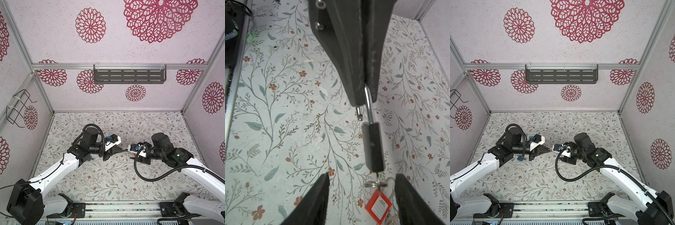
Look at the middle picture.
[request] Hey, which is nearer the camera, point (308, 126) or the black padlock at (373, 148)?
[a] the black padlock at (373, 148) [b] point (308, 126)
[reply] a
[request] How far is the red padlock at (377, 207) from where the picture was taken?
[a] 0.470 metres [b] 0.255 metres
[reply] b
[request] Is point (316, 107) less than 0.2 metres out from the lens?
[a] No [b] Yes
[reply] a
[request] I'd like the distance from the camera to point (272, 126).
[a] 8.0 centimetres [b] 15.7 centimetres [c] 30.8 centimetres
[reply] c
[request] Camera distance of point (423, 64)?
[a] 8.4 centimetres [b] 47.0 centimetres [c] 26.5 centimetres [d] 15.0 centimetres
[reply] b
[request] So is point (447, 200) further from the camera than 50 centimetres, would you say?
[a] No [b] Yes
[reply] a
